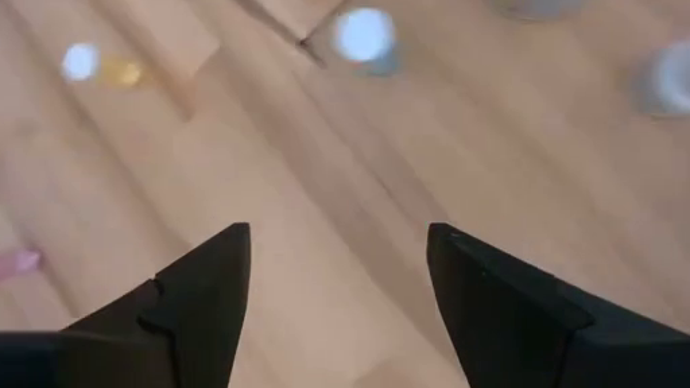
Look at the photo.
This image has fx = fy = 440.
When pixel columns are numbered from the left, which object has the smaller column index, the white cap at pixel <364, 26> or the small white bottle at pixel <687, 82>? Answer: The white cap
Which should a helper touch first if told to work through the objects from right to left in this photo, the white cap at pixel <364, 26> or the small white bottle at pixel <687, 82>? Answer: The small white bottle
